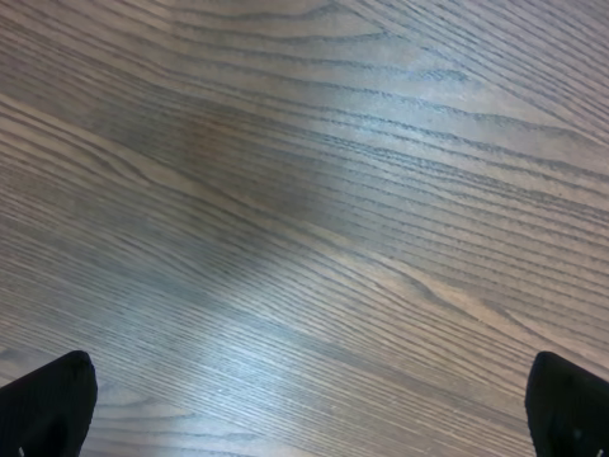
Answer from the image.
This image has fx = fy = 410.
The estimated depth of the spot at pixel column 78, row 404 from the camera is 8.9 centimetres.
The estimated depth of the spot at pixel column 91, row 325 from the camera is 27.6 centimetres.
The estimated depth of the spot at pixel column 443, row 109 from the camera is 24.6 centimetres.
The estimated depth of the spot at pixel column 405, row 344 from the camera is 28.9 centimetres.
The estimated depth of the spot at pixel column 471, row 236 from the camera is 26.9 centimetres.
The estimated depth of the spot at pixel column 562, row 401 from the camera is 7.7 centimetres.
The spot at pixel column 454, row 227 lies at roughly 26.7 centimetres from the camera.
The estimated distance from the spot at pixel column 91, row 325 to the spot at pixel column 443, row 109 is 26.6 centimetres.
